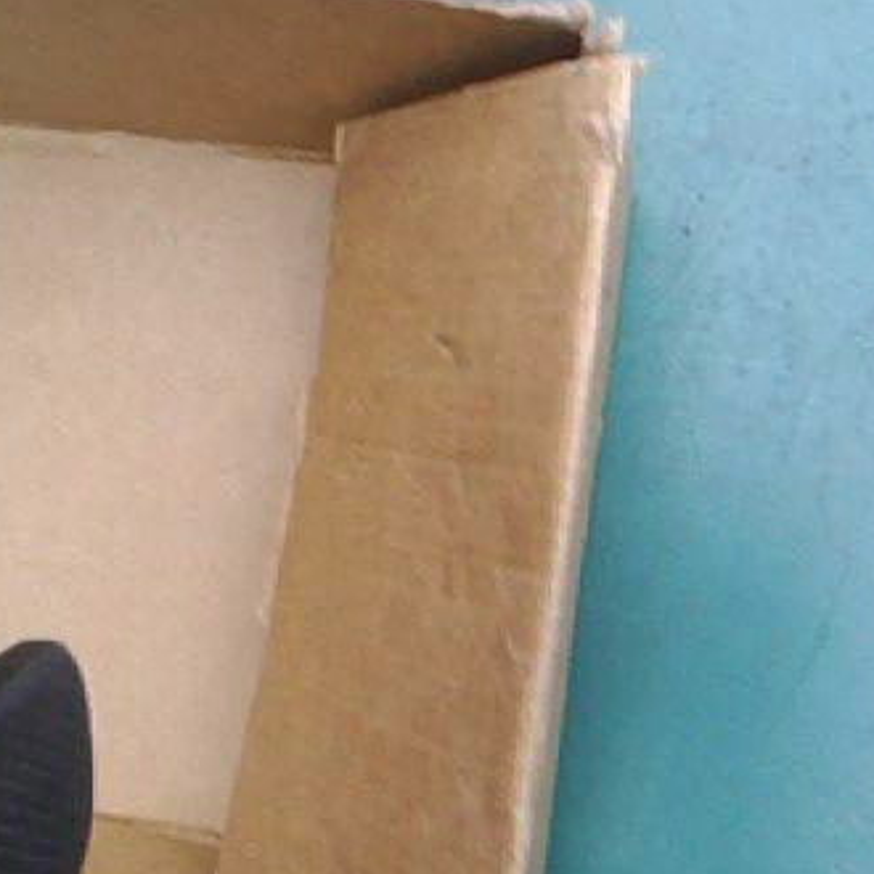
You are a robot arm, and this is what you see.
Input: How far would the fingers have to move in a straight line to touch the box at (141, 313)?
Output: About 247 millimetres straight-line.
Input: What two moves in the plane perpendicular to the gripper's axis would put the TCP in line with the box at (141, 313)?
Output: Move 99 millimetres to the left and 28 millimetres down.
